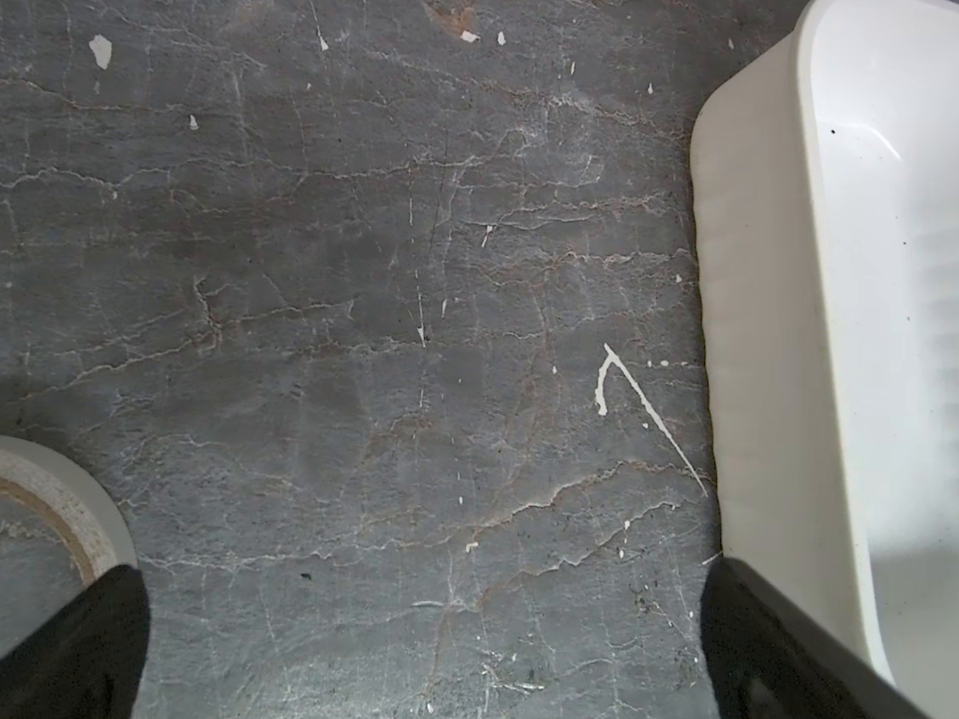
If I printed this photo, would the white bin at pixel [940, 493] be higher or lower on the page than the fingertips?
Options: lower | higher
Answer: higher
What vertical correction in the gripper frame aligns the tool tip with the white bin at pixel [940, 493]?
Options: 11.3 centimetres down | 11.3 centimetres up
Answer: 11.3 centimetres down
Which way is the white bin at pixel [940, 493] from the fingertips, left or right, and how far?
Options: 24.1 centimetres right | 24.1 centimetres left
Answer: 24.1 centimetres right
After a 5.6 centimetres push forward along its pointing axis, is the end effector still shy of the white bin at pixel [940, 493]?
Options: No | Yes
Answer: Yes
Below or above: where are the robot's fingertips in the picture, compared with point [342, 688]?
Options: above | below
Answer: above
